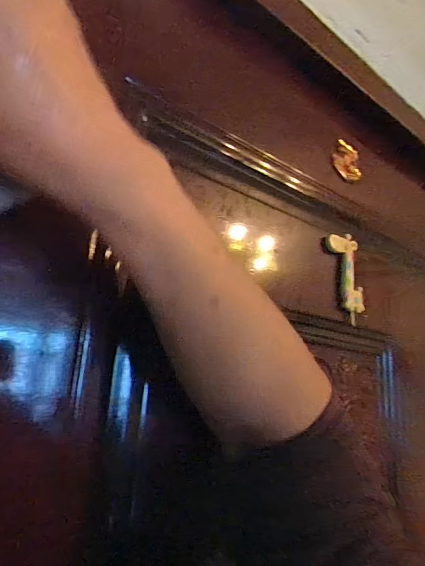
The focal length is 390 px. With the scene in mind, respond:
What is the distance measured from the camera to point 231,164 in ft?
1.565

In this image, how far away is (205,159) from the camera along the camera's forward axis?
1.655ft

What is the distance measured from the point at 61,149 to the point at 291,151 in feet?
1.202

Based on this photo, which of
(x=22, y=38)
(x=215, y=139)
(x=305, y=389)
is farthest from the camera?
(x=215, y=139)

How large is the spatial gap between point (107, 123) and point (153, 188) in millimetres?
35

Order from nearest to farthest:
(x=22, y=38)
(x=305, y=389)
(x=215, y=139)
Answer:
(x=22, y=38) → (x=305, y=389) → (x=215, y=139)

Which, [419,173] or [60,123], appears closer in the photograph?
[60,123]

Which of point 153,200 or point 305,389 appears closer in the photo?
point 153,200

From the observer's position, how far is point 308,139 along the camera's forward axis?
1.520 feet

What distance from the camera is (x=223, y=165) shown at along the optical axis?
1.604ft

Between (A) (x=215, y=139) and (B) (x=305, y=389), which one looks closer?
(B) (x=305, y=389)

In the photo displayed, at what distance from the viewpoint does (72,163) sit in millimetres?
168

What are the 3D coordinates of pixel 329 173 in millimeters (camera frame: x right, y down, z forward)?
(133, -125, 438)

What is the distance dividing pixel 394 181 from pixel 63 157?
490mm

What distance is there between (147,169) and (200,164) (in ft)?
1.119

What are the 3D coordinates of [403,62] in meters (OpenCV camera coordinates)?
(0.240, -0.276, 0.484)

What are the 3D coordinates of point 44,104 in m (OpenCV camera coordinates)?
(-0.069, -0.074, 0.159)

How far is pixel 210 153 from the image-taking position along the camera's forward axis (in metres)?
0.496

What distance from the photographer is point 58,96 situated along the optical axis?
0.161 metres

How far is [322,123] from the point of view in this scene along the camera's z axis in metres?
0.452

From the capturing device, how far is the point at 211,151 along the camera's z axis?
0.495 m

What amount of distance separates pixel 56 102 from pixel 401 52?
19.47 inches
